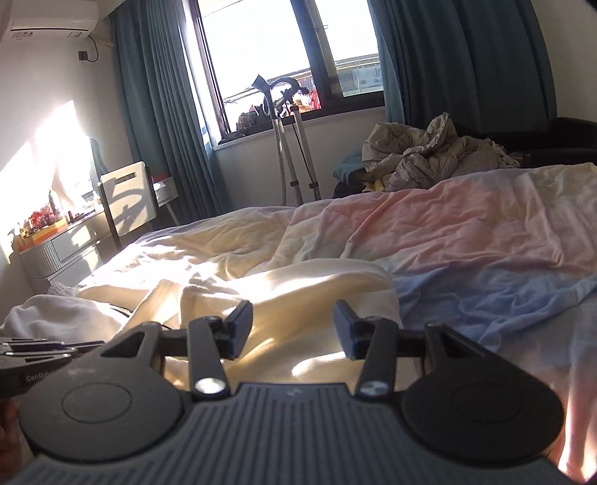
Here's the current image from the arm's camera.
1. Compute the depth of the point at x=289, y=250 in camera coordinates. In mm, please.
489
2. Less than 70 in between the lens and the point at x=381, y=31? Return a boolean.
True
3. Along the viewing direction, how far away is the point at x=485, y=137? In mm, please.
1232
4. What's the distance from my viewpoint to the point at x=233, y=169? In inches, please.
73.4
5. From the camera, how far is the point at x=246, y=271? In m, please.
0.466
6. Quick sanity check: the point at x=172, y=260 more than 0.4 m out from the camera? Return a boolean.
True
